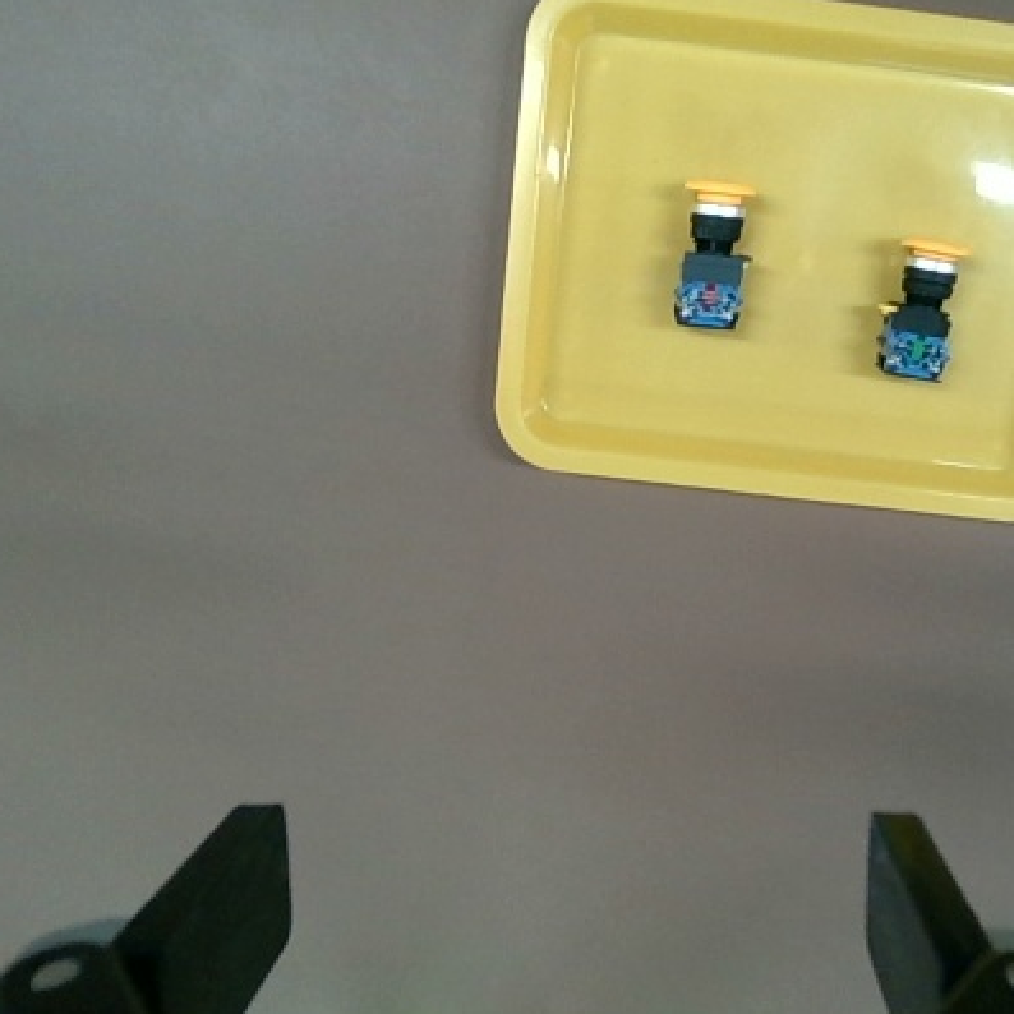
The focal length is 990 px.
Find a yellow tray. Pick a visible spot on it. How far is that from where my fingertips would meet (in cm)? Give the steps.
Where the fingertips would meet: at (587, 833), depth ≈ 16.4 cm
Yellow tray: at (882, 126), depth ≈ 55.0 cm
Ahead = object depth − fingertip depth = 55.0 − 16.4 = 38.6 cm
Right of the fingertips ≈ 13.9 cm
Down from the fingertips ≈ -25.4 cm
Distance = √(ahead² + right² + down²) = √(38.6² + 13.9² + (-25.4)²) = 48.3 cm
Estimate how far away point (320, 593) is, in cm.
60.4
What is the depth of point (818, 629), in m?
0.607
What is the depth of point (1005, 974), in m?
0.106
